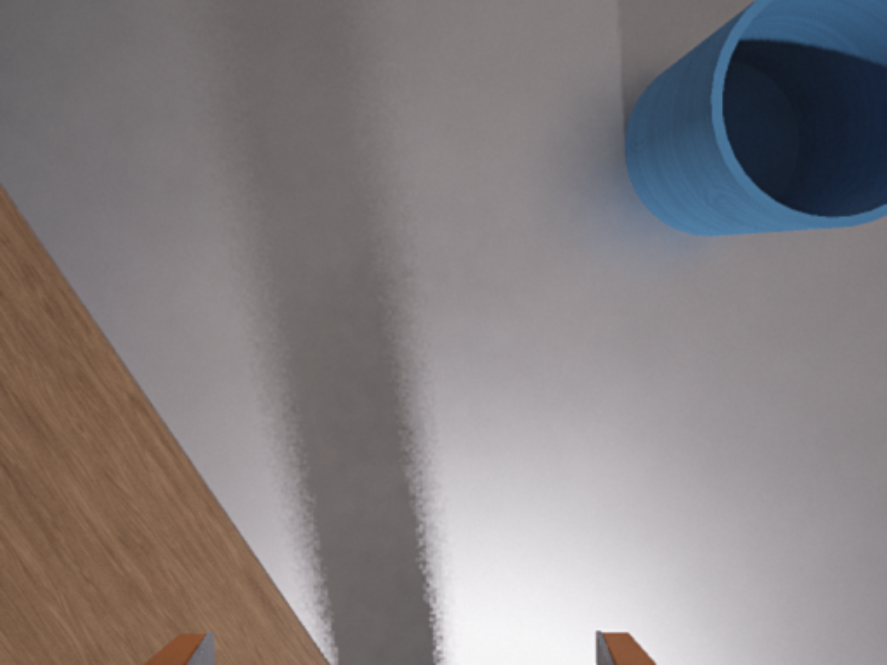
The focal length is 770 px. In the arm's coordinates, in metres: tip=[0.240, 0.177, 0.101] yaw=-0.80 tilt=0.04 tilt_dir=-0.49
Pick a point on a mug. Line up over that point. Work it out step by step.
Mug: at (775, 123)
Where the gripper would land: (416, 435)
Error right in the picture: about 0.143 m
Error up in the picture: about 0.123 m
Picture right, in the arm's axes = (cos(yaw), sin(yaw)) = (cos(-0.80), sin(-0.80)) = (0.697, -0.717)
Picture up, in the arm's axes = (-sin(yaw), cos(yaw)) = (0.717, 0.697)
Move = error right * picture right + error up * picture up = 0.143 * (0.697, -0.717) + 0.123 * (0.717, 0.697) = (0.188, -0.017) m
Target = tip + move = (0.240, 0.177) + (0.188, -0.017) = (0.428, 0.160) m
Length of the move = sqrt(0.188^2 + (-0.017)^2) = 0.189 m
Lined up before moving (within 0.02 m)? 0.189 >= 0.02, so no
